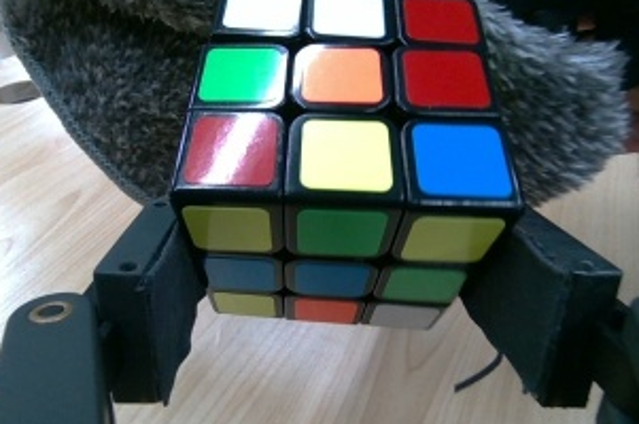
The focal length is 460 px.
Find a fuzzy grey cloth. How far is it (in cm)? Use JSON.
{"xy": [105, 20], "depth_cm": 12.8}
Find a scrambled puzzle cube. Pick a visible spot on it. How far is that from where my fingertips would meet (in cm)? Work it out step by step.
Where the fingertips would meet: at (323, 246), depth ≈ 11.4 cm
Scrambled puzzle cube: at (349, 198), depth ≈ 7.7 cm
Ahead = object depth − fingertip depth = 7.7 − 11.4 = -3.7 cm
Right of the fingertips ≈ 0.1 cm
Down from the fingertips ≈ -1.0 cm
Total distance = √(ahead² + right² + down²) = √((-3.7)² + 0.1² + (-1.0)²) = 3.8 cm
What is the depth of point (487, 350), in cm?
20.2
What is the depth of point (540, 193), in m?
0.121
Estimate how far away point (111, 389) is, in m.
0.076
